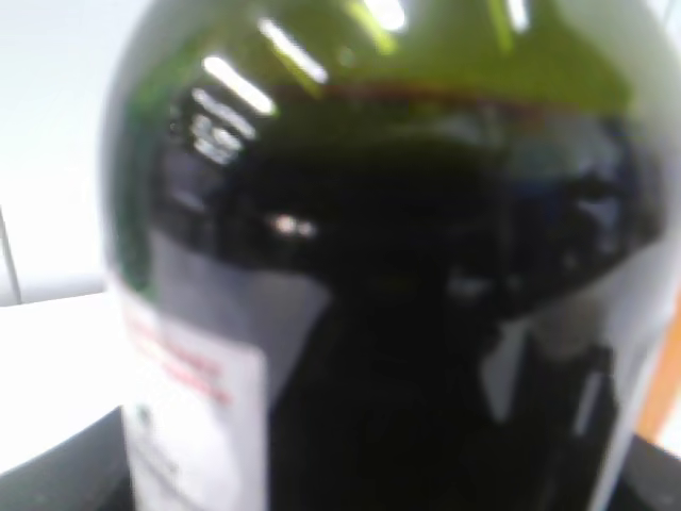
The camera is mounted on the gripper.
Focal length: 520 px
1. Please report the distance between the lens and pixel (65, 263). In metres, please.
The depth is 0.273 m.
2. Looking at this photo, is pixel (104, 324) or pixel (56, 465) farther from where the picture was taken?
That's pixel (104, 324).
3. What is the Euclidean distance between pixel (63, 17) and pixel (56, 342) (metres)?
About 0.144 m apart.
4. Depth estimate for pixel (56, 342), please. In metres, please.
Looks like 0.245 m.
